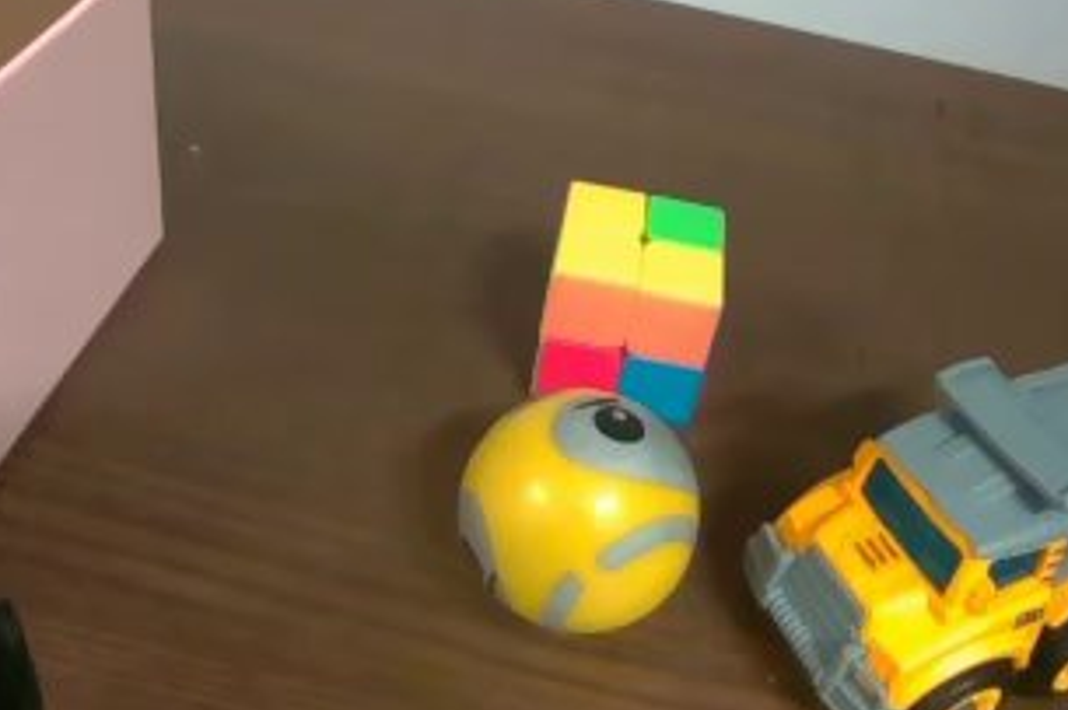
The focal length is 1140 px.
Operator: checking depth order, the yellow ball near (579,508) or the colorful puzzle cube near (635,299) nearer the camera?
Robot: The yellow ball.
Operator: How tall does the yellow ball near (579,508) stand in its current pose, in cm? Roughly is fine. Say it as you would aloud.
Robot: Six centimetres.
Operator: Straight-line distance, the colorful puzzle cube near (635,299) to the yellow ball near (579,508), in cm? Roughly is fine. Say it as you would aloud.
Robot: Eight centimetres.
